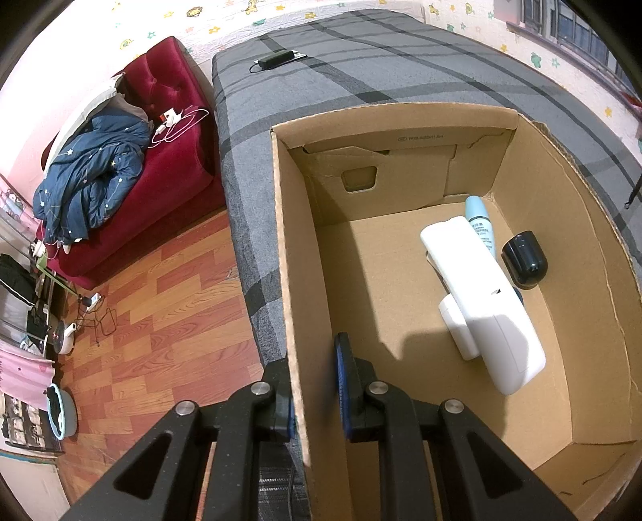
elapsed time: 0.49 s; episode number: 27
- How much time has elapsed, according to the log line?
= The elapsed time is 0.49 s.
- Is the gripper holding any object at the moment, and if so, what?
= No, there is nothing held between the gripper's jaws.
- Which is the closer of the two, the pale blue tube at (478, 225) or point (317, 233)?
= pale blue tube at (478, 225)
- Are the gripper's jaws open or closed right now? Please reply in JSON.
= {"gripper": "open"}
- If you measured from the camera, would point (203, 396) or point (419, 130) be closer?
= point (419, 130)
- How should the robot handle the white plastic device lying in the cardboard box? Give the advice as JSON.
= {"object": "white plastic device", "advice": "Grip it gently around its body, because the smooth plastic may slip or scratch, and lift it clear of the items beside it."}
